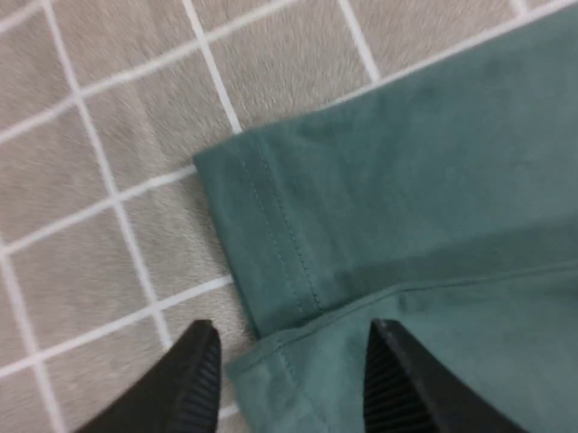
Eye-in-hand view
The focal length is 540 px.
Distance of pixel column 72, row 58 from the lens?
It's 0.198 m away.

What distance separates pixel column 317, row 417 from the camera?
Looks like 0.173 m.

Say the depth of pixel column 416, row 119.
Estimated at 0.176 m.

